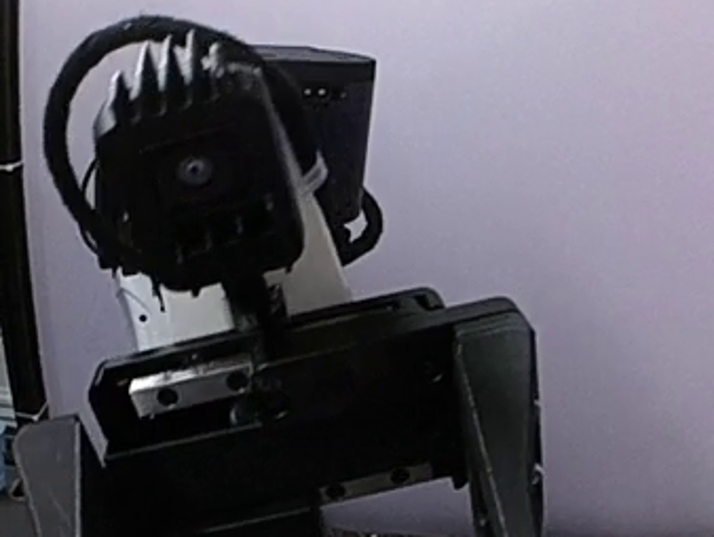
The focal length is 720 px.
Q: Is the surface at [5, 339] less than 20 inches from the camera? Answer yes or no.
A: no
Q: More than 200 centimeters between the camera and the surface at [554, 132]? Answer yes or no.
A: no
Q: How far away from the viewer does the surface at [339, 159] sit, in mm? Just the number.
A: 240
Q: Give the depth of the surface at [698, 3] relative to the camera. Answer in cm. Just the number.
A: 58.5
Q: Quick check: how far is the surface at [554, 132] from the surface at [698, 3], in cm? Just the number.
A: 18.6
